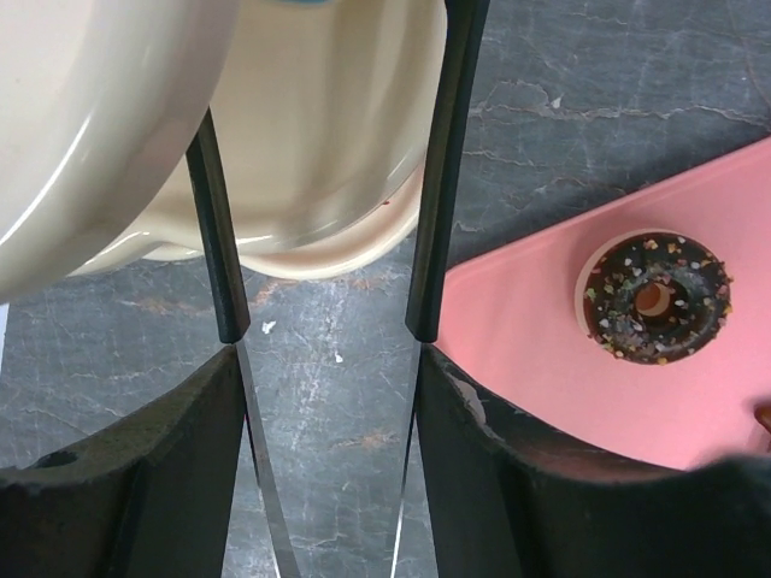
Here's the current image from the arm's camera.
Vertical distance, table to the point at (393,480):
0.0 cm.
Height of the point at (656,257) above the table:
3.3 cm.
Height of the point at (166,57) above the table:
24.0 cm.
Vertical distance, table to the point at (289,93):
13.0 cm.
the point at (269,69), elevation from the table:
13.2 cm.
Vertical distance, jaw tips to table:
16.1 cm.
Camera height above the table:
30.2 cm.
